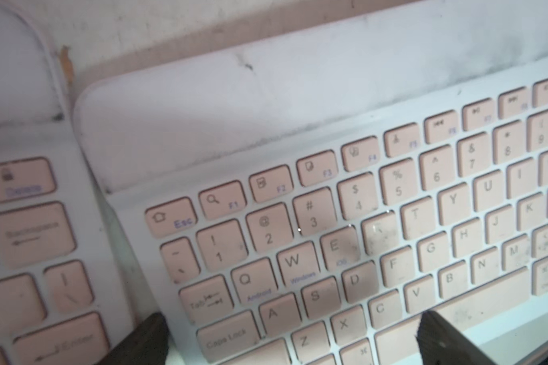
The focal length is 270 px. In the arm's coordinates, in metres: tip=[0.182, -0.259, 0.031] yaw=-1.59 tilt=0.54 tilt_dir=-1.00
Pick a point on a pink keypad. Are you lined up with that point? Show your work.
Pink keypad: at (361, 195)
Where the gripper would land: (284, 317)
Error right in the picture ≈ 0.029 m
Error up in the picture ≈ 0.043 m
Picture right, in the arm's axes = (cos(yaw), sin(yaw)) = (cos(-1.59), sin(-1.59)) = (-0.019, -1.000)
Picture up, in the arm's axes = (-sin(yaw), cos(yaw)) = (1.000, -0.019)
Move = error right × picture right + error up × picture up = 0.029 × (-0.019, -1.000) + 0.043 × (1.000, -0.019) = (0.042, -0.030) m
New position = tip + move = (0.182, -0.259) + (0.042, -0.030) = (0.224, -0.289) m
Length of the move = √(0.042² + (-0.030)²) = 0.052 m
Lined up (within 0.02 m)? 0.052 ≥ 0.02, so no
